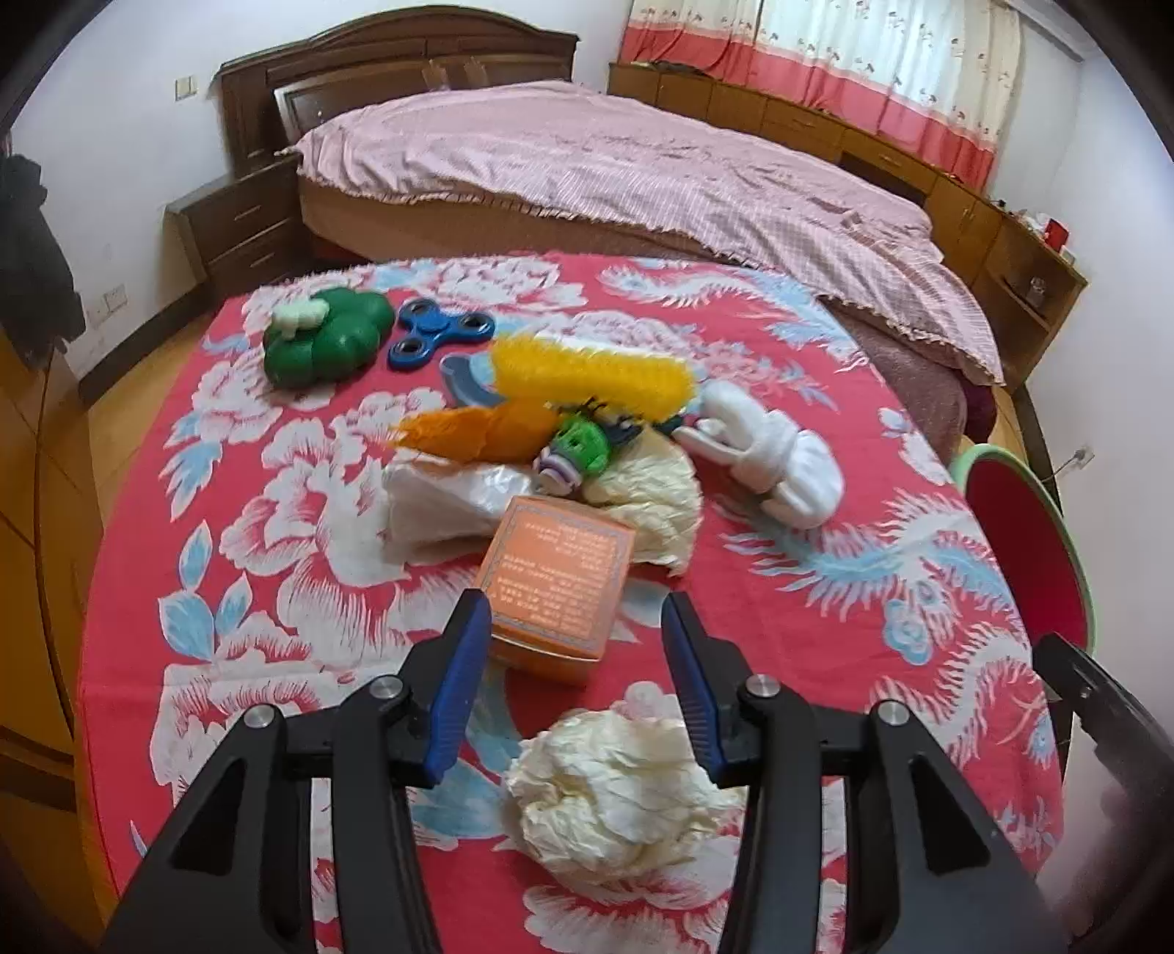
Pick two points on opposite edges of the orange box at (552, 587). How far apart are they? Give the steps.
Actual span ≈ 4.3 cm
Endpoints: (481, 564), (616, 608)
Span in the image = sqrt((616 - 481)^2 + (608 - 564)^2) = 142 px
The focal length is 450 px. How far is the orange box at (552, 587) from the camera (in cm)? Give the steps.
Distance = focal length * actual span / span in the image = 450 * 4.3 / 142 = 13.6 cm
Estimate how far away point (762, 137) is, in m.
2.024
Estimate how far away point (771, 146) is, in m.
1.415
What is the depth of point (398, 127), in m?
1.009
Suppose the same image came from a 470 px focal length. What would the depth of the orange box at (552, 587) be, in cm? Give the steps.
Distance = focal length * actual span / span in the image = 470 * 4.3 / 142 = 14.2 cm
